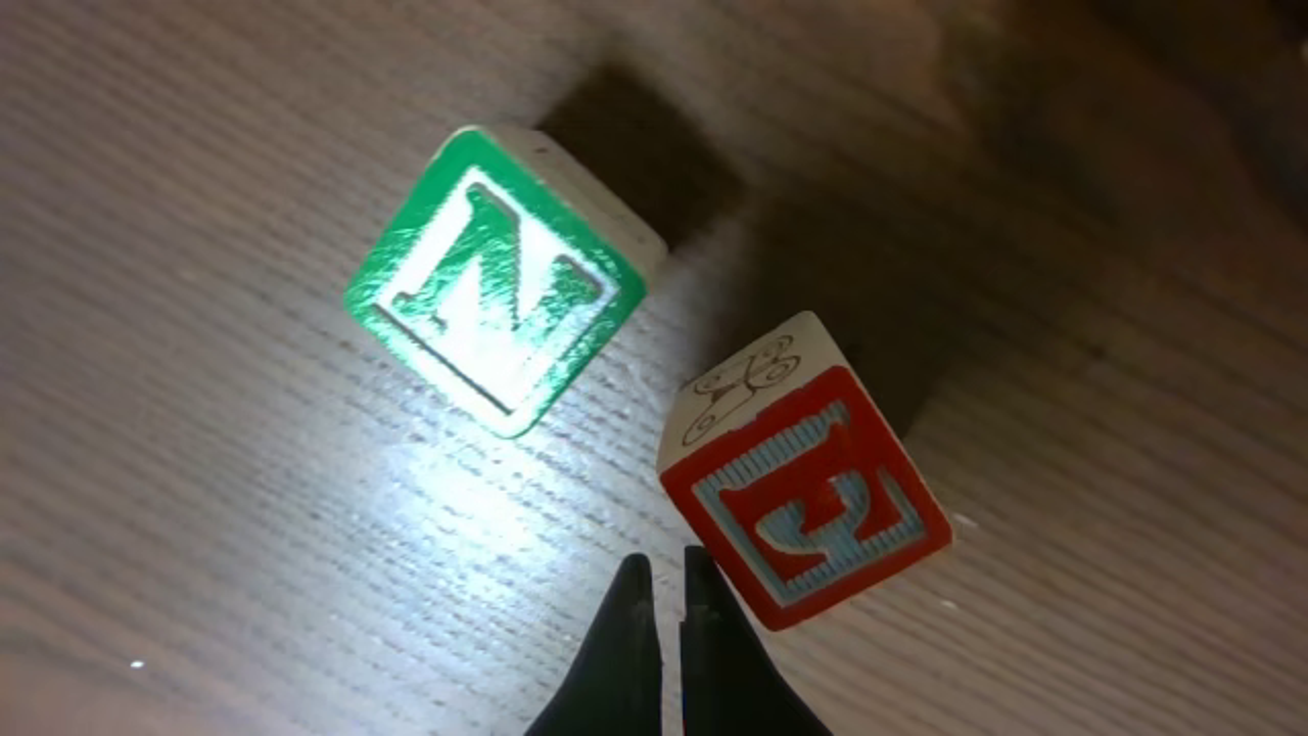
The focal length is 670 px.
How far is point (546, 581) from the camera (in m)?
0.13
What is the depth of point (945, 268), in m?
0.10
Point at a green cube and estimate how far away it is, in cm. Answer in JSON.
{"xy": [497, 287], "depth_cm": 8.1}
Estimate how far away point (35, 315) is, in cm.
12.3
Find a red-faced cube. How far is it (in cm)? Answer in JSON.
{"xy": [791, 481], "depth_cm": 8.4}
